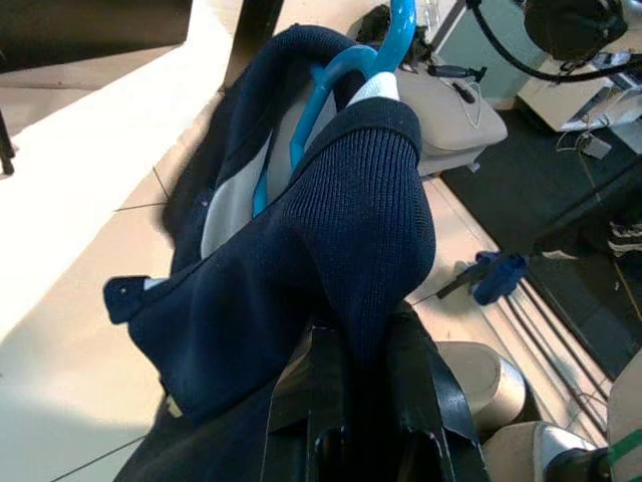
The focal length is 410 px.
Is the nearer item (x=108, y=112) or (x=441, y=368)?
(x=441, y=368)

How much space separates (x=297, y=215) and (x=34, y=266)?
0.919m

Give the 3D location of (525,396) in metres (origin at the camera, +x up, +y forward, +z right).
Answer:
(-0.151, 0.388, 0.199)

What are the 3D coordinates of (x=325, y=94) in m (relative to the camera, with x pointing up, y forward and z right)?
(0.047, 0.128, 0.002)

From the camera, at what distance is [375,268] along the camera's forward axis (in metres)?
0.073

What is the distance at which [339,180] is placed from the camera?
0.078 meters

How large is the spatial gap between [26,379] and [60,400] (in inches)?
2.69

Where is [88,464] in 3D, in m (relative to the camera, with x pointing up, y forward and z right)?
(-0.379, 0.682, -0.392)

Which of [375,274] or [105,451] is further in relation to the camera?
[105,451]

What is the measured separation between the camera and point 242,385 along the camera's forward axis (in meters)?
0.115

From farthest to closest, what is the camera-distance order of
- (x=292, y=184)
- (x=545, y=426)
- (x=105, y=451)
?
(x=105, y=451)
(x=545, y=426)
(x=292, y=184)

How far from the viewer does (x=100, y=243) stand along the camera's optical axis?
2.902 ft

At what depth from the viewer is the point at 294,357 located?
0.250 ft

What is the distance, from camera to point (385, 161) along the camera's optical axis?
2.96 inches

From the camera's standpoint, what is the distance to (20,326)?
742mm

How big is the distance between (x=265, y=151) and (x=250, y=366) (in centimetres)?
8.3

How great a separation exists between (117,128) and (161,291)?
1078 mm

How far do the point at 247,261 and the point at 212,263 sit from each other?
0.077 ft

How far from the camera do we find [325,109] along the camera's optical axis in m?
0.131

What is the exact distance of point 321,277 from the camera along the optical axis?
0.261 feet

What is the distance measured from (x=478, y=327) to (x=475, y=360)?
0.964m

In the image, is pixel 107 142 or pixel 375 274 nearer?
pixel 375 274

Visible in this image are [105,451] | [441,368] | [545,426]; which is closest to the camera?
[441,368]
